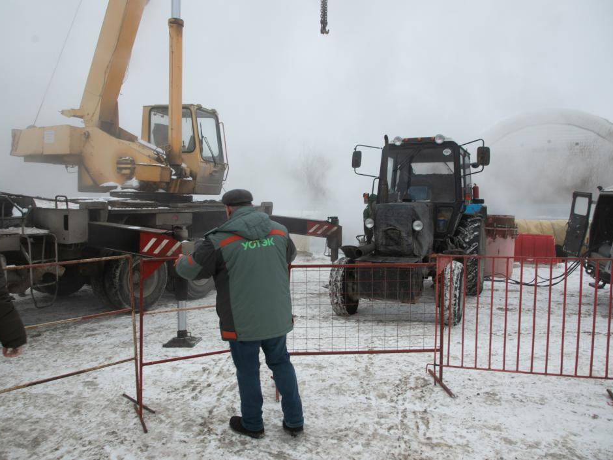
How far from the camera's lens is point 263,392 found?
373 centimetres

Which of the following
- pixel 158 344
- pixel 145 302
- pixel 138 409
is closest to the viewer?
pixel 138 409

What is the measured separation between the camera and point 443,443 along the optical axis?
9.75 feet

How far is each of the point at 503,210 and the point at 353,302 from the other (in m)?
17.9

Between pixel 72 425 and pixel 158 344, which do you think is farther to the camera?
pixel 158 344

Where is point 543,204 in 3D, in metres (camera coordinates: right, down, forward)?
(12.26, -1.31, 22.83)

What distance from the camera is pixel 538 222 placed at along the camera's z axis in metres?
14.3

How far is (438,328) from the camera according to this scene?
552 cm

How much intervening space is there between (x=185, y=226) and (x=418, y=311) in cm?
418

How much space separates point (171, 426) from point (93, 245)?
127 inches

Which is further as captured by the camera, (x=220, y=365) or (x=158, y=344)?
(x=158, y=344)

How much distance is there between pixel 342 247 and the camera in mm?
6313

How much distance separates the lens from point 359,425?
3.21 m

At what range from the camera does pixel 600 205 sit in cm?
766

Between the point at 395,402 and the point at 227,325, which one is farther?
the point at 395,402

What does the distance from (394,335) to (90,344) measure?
3572 mm

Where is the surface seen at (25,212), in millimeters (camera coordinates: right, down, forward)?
(-3628, -226, 5545)

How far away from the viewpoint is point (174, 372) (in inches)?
161

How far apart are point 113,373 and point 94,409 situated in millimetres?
698

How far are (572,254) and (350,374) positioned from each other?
22.9 feet

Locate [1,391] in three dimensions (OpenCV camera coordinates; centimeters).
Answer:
(-208, 110, 293)

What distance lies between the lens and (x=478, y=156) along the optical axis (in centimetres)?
677

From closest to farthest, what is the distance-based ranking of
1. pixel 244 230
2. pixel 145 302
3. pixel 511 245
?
pixel 244 230 → pixel 145 302 → pixel 511 245
